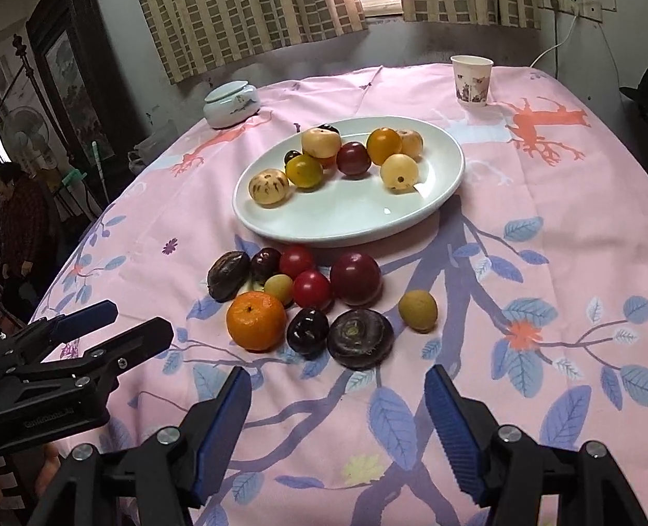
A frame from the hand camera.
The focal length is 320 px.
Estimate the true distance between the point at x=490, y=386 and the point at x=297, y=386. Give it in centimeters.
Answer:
12.8 centimeters
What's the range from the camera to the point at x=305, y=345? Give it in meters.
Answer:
0.212 meters
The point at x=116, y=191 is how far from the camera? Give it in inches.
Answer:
61.8 inches
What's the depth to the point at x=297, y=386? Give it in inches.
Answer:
8.0 inches
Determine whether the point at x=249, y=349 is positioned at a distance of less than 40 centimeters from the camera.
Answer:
Yes
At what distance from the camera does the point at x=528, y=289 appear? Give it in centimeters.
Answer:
20.7 centimeters
